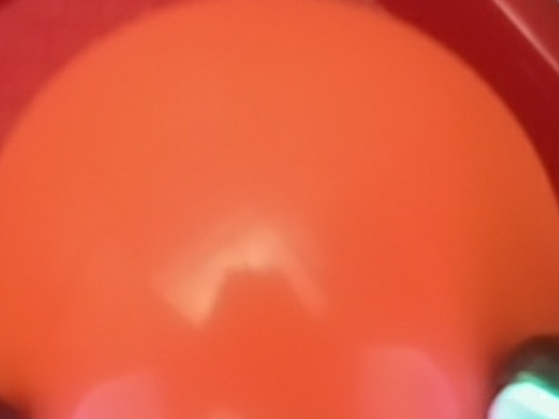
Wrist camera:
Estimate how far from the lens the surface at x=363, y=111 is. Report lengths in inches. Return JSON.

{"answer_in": 2.9}

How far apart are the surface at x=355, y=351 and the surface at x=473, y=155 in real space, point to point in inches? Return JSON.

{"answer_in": 1.1}

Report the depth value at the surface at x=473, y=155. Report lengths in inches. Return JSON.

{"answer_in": 2.9}

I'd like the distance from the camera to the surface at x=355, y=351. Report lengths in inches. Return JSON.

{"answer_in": 2.6}

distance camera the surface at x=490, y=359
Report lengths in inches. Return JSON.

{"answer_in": 2.7}

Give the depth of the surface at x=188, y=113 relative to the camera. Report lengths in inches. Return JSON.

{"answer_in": 2.8}

